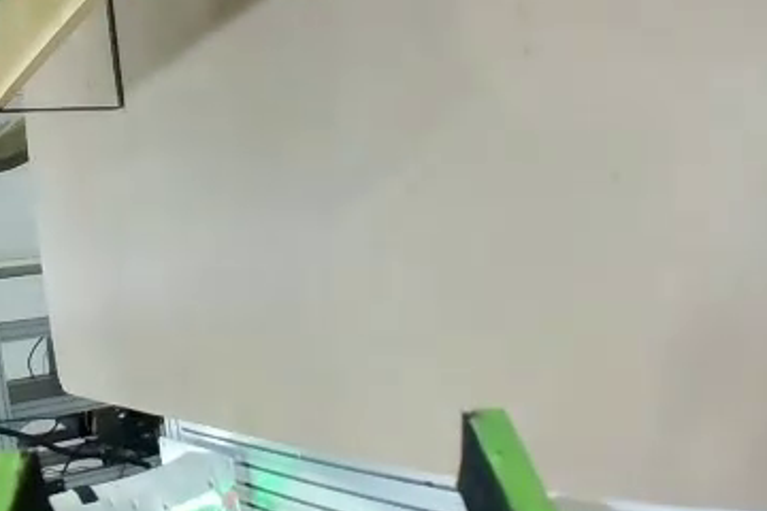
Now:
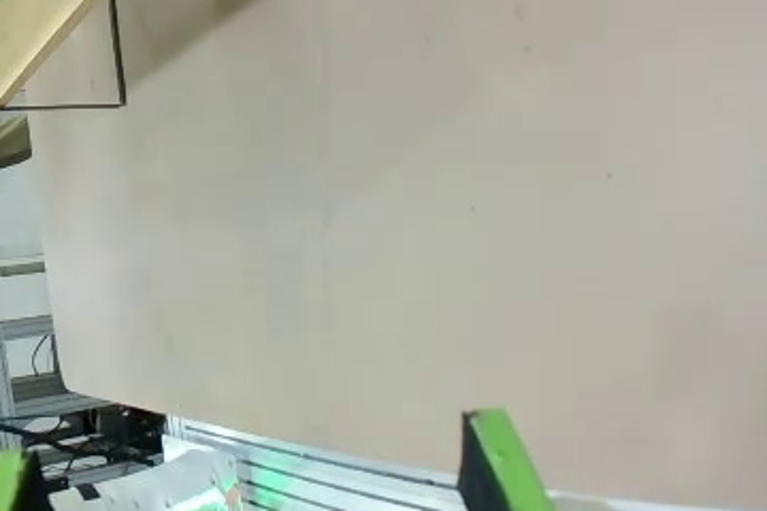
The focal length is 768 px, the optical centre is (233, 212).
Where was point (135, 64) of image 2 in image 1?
[133, 67]
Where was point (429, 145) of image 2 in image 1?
[429, 148]
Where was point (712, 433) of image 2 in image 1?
[712, 434]
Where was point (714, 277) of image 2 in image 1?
[714, 279]
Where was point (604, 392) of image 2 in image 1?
[604, 394]
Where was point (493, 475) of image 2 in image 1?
on the gripper
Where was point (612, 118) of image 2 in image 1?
[612, 121]
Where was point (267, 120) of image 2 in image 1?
[266, 122]
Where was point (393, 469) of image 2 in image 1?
[391, 471]
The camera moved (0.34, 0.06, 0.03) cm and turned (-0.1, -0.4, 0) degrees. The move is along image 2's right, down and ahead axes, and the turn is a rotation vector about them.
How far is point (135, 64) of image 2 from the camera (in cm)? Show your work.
Match in image 1: (133, 67)
Lens distortion: small
With the camera's turn undone = (133, 67) rotated by (0.1, 0.4, 0) degrees = (138, 66)
Shift in x = 138 − 135 = 3 px, too small to triangulate
Depth by eye ≈ 87.6 cm
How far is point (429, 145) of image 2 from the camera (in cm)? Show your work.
Match in image 1: (429, 148)
Lens distortion: small
With the camera's turn undone = (429, 148) rotated by (0.1, 0.4, 0) degrees = (435, 147)
Shift in x = 435 − 429 = 6 px, too small to triangulate
Depth by eye ≈ 49.5 cm
